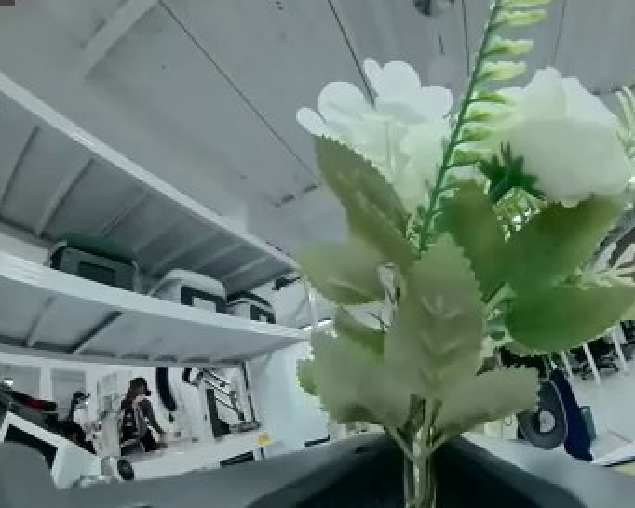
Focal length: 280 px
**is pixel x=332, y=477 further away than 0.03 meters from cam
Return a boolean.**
true

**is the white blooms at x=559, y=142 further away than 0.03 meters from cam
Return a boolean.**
true

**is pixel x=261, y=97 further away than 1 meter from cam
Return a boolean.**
true

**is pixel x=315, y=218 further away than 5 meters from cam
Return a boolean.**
false

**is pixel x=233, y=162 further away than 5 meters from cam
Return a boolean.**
false

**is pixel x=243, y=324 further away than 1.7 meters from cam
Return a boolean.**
false

